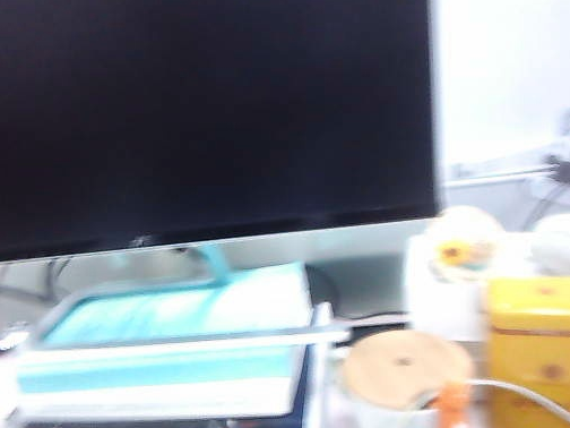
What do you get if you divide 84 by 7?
84 divided by 7 is 12.

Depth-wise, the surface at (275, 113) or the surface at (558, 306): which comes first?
The surface at (558, 306).

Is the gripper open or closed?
I can't tell, because the gripper's fingers can't be clearly made out in the photo.

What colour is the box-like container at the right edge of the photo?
Yellow

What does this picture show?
It is a blurry view of a cluttered desk with a large dark screen above various items, including a yellow container and a round wooden-looking lid.

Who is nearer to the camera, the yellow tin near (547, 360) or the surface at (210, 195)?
The yellow tin near (547, 360).

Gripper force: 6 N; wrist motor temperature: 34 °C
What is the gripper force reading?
The gripper force reading is 6 N.

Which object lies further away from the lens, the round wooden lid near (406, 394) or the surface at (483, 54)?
The surface at (483, 54).

